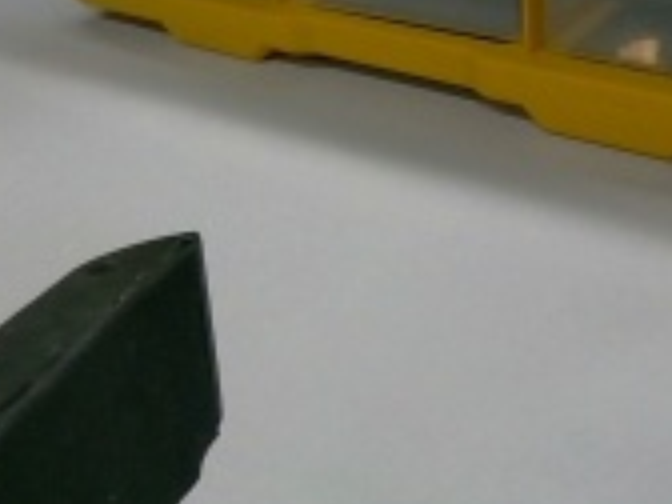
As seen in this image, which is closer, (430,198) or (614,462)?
(614,462)

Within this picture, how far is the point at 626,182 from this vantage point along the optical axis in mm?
267

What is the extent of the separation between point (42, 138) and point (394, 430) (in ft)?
0.686

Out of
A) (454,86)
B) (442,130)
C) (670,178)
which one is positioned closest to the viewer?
(670,178)

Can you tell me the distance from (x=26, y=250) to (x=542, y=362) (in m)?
0.163

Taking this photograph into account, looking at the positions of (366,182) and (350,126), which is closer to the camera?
(366,182)

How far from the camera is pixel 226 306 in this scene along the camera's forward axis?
24.8 centimetres

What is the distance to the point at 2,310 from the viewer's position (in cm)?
26.3

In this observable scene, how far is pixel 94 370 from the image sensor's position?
75 mm

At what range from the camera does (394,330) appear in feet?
0.745

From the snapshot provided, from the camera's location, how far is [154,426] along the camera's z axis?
3.26 inches

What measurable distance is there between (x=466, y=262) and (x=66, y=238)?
125 millimetres

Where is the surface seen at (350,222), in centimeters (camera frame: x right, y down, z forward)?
(0.5, -0.9, 27.2)

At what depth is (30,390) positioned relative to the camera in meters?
0.068

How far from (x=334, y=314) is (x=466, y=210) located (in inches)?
2.29

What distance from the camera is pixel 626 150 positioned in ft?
0.920

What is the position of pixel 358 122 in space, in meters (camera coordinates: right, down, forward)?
(0.009, -0.048, 0.327)

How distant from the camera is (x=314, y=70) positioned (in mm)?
371

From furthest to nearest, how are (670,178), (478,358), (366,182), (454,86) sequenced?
(454,86) > (366,182) > (670,178) > (478,358)

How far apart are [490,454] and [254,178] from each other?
146 millimetres

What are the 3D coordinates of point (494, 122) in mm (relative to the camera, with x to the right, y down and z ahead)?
(58, -48, 313)

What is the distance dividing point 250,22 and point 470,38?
0.103 meters

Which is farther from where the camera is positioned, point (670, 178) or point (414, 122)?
point (414, 122)
